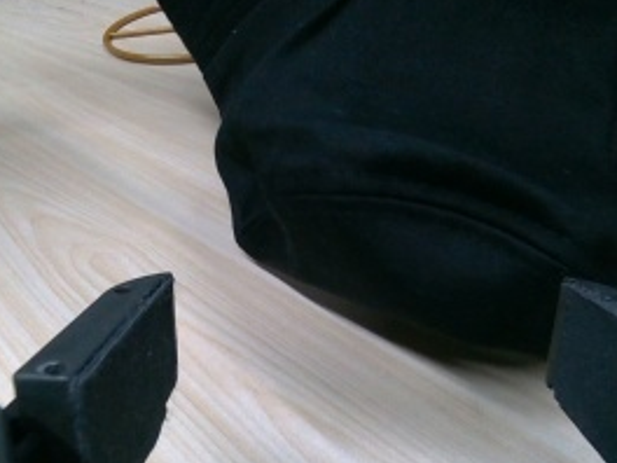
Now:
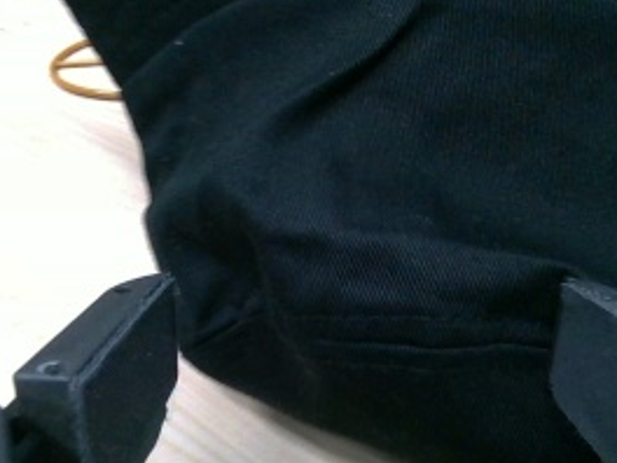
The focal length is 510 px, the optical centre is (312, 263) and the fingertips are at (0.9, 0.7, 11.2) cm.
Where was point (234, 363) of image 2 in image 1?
[264, 245]
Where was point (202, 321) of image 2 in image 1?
[244, 216]
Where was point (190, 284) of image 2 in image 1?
[235, 188]
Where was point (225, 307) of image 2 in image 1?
[256, 205]
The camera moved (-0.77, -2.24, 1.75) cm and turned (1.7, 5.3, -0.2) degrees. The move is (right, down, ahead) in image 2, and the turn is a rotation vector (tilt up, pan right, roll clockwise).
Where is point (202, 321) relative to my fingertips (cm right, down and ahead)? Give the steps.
Match in image 1: (244, 216)
Lens distortion: small
Without the rotation = (244, 216) rotated by (-1.7, -5.3, 0.2) degrees = (196, 230)
Shift in y = 230 − 321 = -91 px
Pixels from centre = 230 − 263 = -33 px
Depth = (focal length × move down − pixels from centre × move ahead) / shift = (510 × (-2.24) − (-33) × 1.75) / (-91) = (-1142.4 − (-57.75)) / (-91) = -1084.65 / (-91) = 11.9 cm
Right of the camera = (x − centre x) × depth / focal length = (202 − 312) × 11.9 / 510 = -2.6 cm
Down from the camera = (y − centre y) × depth / focal length = (321 − 263) × 11.9 / 510 = 1.4 cm
From the fingertips = (right, down, depth) − fingertips = (-2.6, 1.4, 11.9) − (0.9, 0.7, 11.2) = (-3.5, 0.7, 0.7) cm
Would the fingertips close on that exact spot? maybe
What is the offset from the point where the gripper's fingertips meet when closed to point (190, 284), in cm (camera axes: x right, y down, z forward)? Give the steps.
Match in image 1: (235, 188)
Lens distortion: small
Without the rotation = (235, 188) rotated by (-1.7, -5.3, 0.2) degrees = (187, 202)
Shift in y = 202 − 284 = -82 px
Pixels from centre = 202 − 263 = -61 px
Depth = (focal length × move down − pixels from centre × move ahead) / shift = (510 × (-2.24) − (-61) × 1.75) / (-82) = (-1142.4 − (-106.75)) / (-82) = -1035.65 / (-82) = 12.6 cm
Right of the camera = (x − centre x) × depth / focal length = (190 − 312) × 12.6 / 510 = -3.0 cm
Down from the camera = (y − centre y) × depth / focal length = (284 − 263) × 12.6 / 510 = 0.5 cm
From the fingertips = (right, down, depth) − fingertips = (-3.0, 0.5, 12.6) − (0.9, 0.7, 11.2) = (-3.9, -0.2, 1.4) cm
Would the fingertips close on that exact spot? maybe
